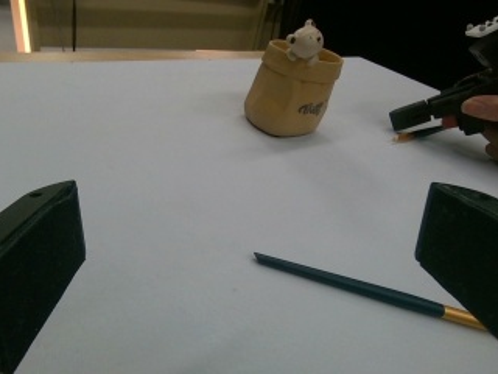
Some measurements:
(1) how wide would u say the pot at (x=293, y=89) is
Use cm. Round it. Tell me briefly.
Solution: Something like 8 centimeters.
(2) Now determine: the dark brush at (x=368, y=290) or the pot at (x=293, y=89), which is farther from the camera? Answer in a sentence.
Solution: The pot, it's more distant.
